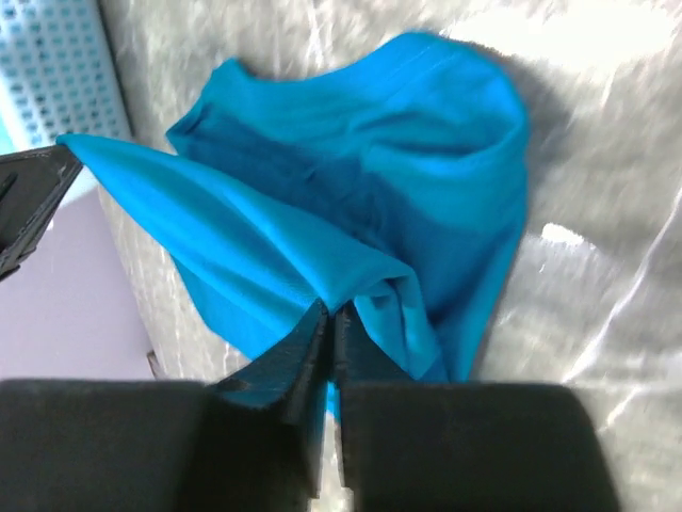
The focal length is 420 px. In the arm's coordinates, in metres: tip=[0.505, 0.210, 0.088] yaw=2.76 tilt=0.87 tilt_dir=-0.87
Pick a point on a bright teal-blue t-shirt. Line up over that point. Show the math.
Bright teal-blue t-shirt: pixel (363, 184)
Spot straight below the gripper: (386, 277)
Error right in the picture: about -0.044 m
Error up in the picture: about 0.020 m
Picture right, in the arm's axes = (cos(yaw), sin(yaw)) = (cos(2.76), sin(2.76)) = (-0.928, 0.372)
Picture up, in the arm's axes = (-sin(yaw), cos(yaw)) = (-0.372, -0.928)
Move = error right * picture right + error up * picture up = -0.044 * (-0.928, 0.372) + 0.020 * (-0.372, -0.928) = (0.033, -0.035) m
New position = tip + move = (0.505, 0.210) + (0.033, -0.035) = (0.538, 0.175) m
Distance to move = sqrt(0.033^2 + (-0.035)^2) = 0.048 m
Lined up already (within 0.02 m)? 0.048 >= 0.02, so no
